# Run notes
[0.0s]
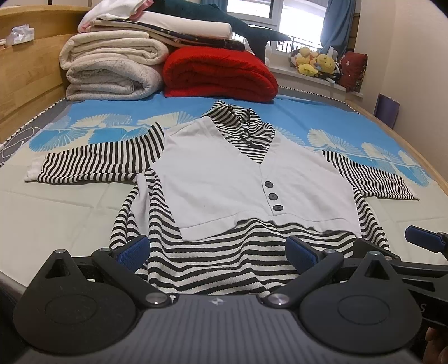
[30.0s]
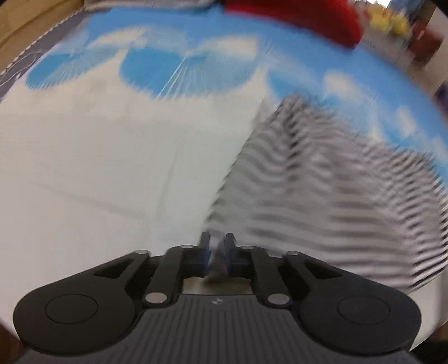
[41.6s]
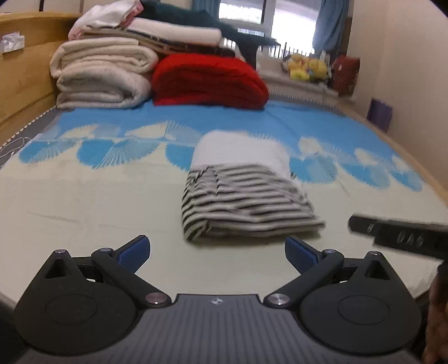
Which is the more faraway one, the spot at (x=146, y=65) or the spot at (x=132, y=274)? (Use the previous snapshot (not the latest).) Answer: The spot at (x=146, y=65)
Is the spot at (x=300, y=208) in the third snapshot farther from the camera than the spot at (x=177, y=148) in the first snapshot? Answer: No
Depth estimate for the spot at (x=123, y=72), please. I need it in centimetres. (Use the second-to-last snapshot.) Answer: 32.0 cm
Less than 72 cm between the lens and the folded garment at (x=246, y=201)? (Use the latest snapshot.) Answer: Yes
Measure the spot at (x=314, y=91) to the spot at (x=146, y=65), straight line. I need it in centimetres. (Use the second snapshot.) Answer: 34.6 cm
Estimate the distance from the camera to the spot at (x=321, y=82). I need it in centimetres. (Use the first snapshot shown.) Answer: 138.3 cm
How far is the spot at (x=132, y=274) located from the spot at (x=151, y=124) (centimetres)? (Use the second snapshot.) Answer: 24.4 cm
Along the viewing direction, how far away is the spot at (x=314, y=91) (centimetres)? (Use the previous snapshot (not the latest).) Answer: 38.0 cm
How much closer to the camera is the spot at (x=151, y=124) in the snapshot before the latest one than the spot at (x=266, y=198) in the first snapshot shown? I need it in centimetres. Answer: 14.9 cm
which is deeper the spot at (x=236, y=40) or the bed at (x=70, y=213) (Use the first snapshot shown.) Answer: The spot at (x=236, y=40)
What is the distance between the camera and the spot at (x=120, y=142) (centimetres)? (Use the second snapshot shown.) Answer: 25.5 cm
